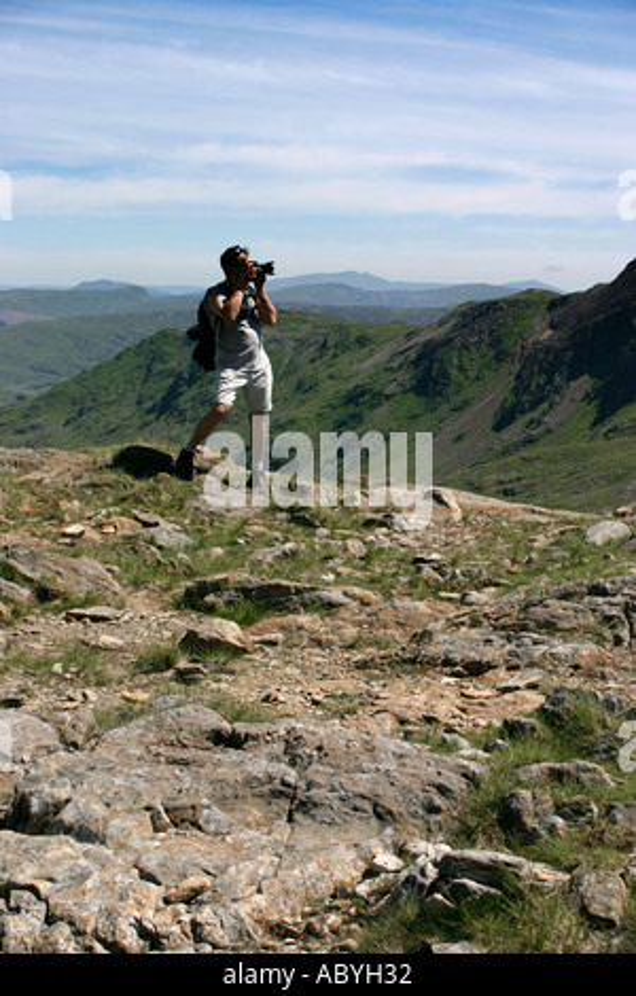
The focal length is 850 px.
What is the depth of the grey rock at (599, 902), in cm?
414.1
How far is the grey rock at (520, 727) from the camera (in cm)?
659.0
